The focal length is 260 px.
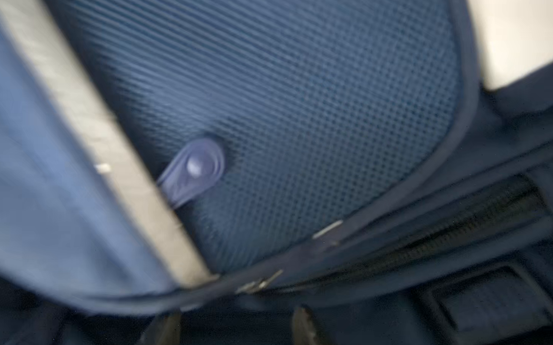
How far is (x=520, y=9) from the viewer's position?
8.1 centimetres

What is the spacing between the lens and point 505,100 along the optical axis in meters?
0.090

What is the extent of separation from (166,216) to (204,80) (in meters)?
0.038

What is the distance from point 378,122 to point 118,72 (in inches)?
2.81

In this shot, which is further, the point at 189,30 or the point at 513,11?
the point at 513,11

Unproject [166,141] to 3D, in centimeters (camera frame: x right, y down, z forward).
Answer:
(-2.9, -0.7, 6.3)

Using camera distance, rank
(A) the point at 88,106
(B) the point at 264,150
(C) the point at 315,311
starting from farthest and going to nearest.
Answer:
(C) the point at 315,311
(B) the point at 264,150
(A) the point at 88,106

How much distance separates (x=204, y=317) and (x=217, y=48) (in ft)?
0.329

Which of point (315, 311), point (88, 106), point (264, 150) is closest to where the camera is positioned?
point (88, 106)

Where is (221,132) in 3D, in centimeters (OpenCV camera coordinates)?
(-1.5, -1.0, 6.8)

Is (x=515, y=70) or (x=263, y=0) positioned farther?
(x=515, y=70)

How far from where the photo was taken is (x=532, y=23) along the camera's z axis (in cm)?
8.2

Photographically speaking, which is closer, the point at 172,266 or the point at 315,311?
the point at 172,266

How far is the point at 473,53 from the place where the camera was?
0.264 ft

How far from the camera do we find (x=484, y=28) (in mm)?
82

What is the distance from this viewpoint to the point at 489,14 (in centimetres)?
8.0

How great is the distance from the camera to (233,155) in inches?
2.80

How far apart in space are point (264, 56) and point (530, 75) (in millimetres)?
79

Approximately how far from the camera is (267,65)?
0.219ft

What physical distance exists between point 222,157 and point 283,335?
0.080m

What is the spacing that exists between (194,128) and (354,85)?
0.046 metres

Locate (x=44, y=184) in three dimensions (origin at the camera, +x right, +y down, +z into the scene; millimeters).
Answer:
(-58, 3, 56)

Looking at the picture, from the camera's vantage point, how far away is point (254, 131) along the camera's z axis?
0.070 meters
